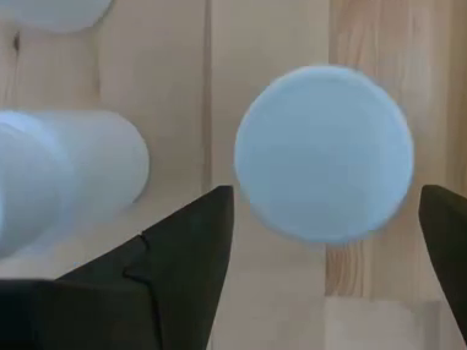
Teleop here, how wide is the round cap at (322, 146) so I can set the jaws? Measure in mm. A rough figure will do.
around 35 mm
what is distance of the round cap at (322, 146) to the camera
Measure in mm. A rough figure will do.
around 77 mm
